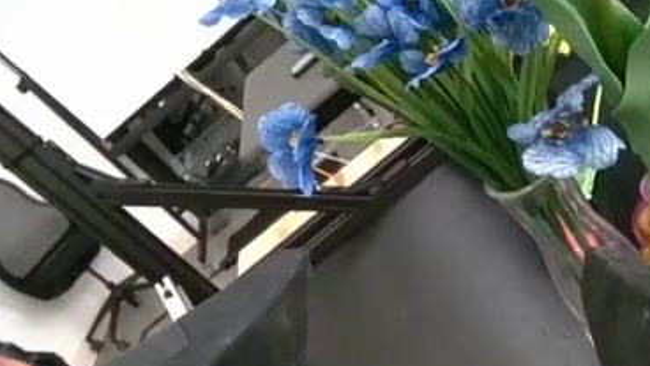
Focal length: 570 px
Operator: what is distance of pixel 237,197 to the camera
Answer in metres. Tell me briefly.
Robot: The depth of pixel 237,197 is 0.687 metres.
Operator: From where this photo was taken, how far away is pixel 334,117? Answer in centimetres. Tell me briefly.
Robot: The depth of pixel 334,117 is 104.0 centimetres.
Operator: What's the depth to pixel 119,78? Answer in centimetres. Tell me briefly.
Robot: The camera is separated from pixel 119,78 by 310.1 centimetres.
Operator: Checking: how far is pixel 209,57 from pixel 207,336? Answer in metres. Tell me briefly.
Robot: The distance separating pixel 209,57 and pixel 207,336 is roughly 3.288 metres.
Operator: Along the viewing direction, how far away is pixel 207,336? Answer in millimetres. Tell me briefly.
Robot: Relative to the camera, pixel 207,336 sits at a depth of 72 millimetres.
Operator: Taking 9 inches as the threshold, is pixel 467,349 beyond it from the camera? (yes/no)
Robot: yes
